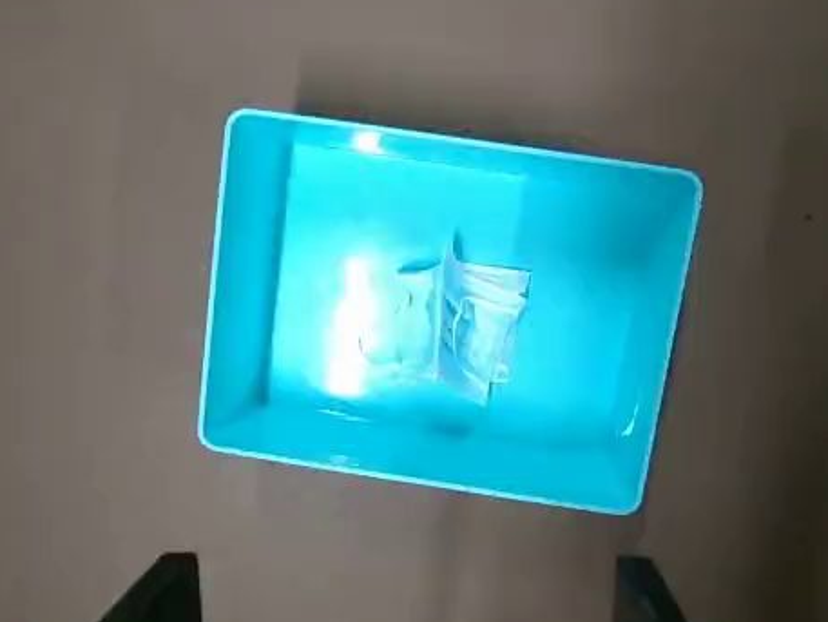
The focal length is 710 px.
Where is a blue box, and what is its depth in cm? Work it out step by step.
Pixel: (430, 465)
Endpoints: (210, 278), (673, 345)
Span in pixels = sqrt((673 - 210)**2 + (345 - 278)**2) = 468 px
Real span ~ 32.2 cm
Depth = focal length * real span / span in pixels = 710 * 32.2 / 468 = 48.9 cm
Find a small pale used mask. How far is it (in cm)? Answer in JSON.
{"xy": [453, 320], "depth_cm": 57.8}
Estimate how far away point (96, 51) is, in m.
0.57
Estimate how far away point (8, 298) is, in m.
0.60
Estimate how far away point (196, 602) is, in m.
0.14
